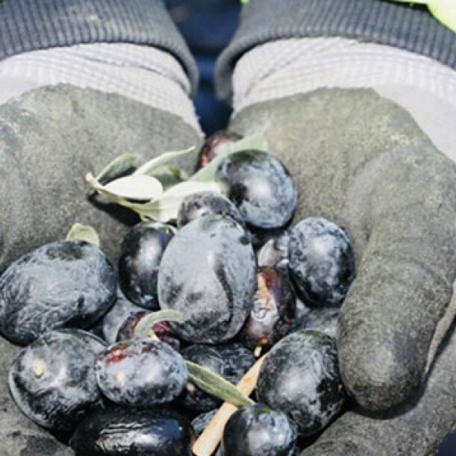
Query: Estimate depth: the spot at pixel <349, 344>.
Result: 44.9 cm.
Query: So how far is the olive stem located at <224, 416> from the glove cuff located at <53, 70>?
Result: 13.0 cm.
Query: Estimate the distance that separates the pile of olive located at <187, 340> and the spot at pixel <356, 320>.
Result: 6.3 cm.
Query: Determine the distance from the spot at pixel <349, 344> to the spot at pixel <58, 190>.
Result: 11.2 cm.
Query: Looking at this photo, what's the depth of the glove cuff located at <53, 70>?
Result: 52.6 cm.
